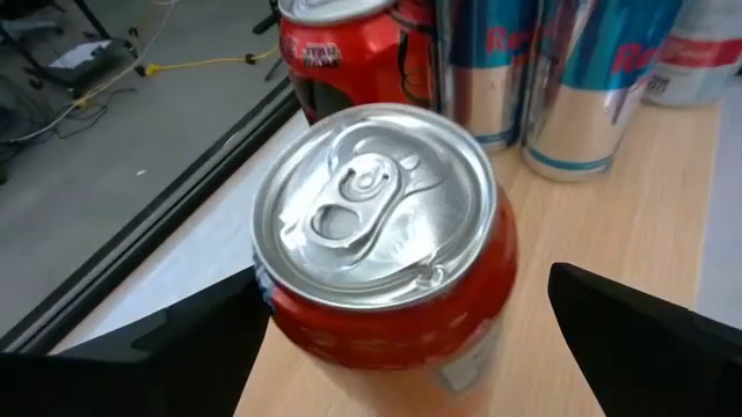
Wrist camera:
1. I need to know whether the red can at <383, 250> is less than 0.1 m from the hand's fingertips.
Yes
